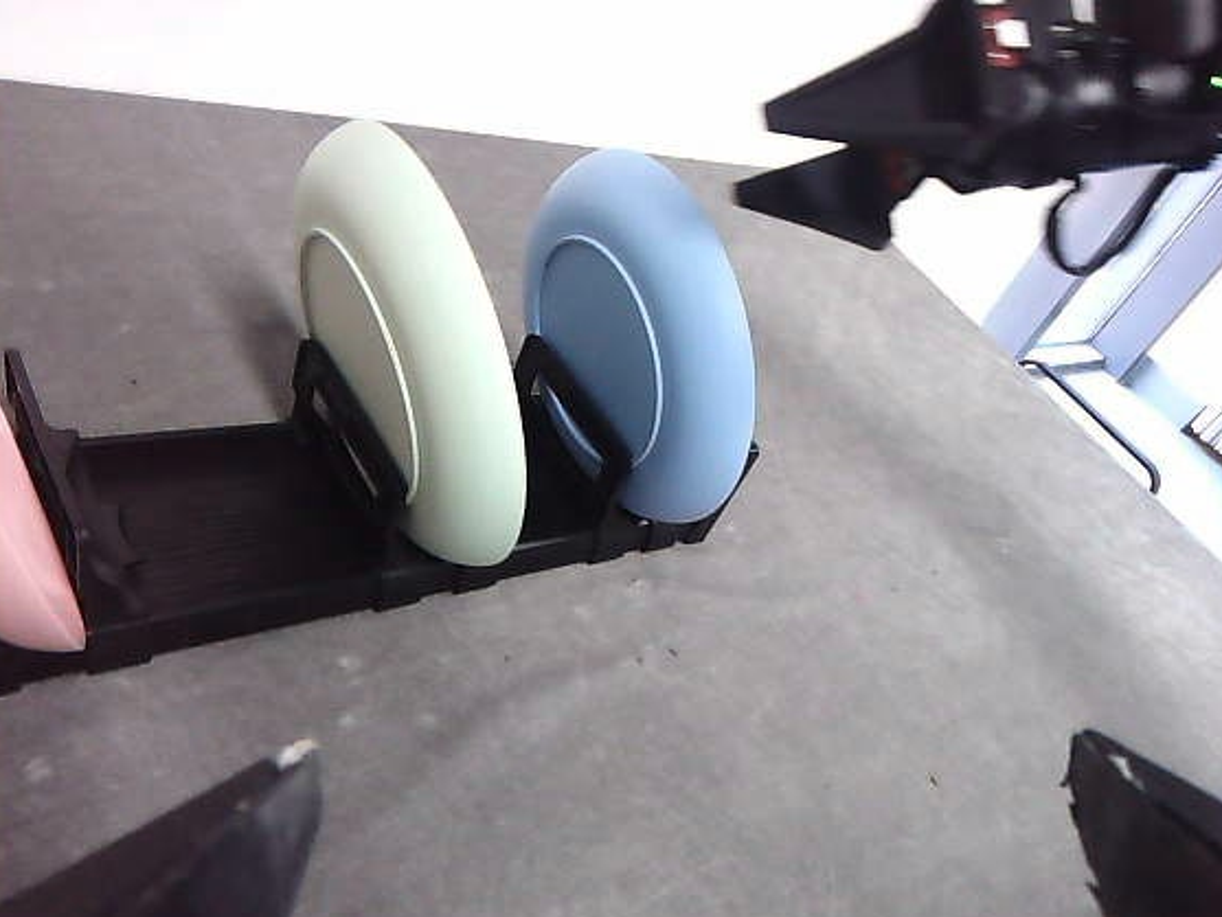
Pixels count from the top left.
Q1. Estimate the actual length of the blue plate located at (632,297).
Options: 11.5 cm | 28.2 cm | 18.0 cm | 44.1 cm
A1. 18.0 cm

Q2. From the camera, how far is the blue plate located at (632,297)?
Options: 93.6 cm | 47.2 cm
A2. 47.2 cm

